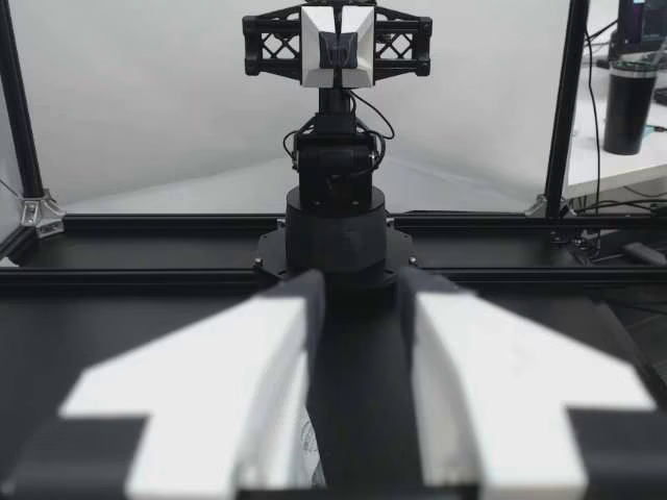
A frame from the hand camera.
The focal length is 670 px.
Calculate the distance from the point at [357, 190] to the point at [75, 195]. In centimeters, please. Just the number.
50.2
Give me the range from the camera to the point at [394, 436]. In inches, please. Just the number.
21.6
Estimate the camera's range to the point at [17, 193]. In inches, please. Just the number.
34.3
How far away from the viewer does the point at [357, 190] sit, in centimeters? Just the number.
63.4
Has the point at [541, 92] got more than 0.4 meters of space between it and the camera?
Yes
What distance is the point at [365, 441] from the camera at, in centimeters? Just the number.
54.4
